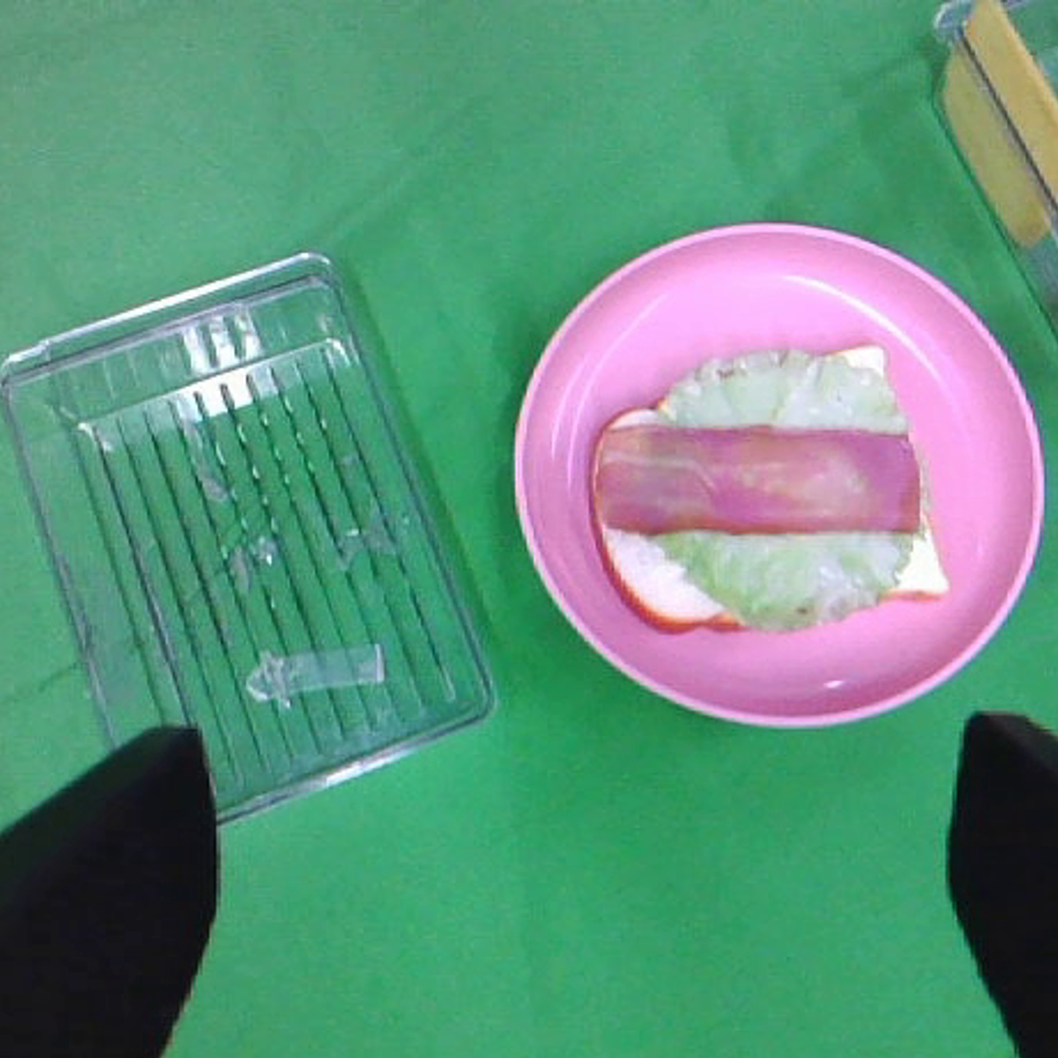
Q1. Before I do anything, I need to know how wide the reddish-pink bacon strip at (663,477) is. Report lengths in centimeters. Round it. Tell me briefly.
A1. Best guess: 4 cm.

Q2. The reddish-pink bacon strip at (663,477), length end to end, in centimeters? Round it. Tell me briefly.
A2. About 13 cm.

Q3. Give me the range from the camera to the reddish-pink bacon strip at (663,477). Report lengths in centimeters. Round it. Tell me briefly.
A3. Close to 45 cm.

